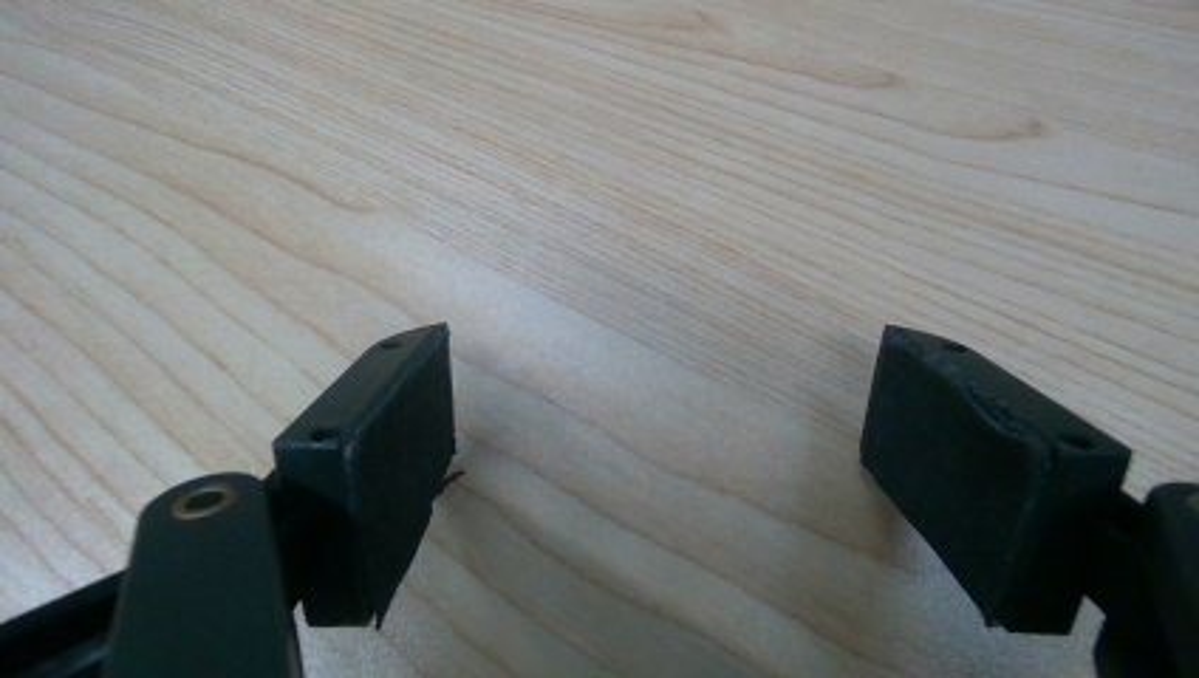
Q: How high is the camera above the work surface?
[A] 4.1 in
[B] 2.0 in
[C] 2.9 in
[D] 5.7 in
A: [A] 4.1 in
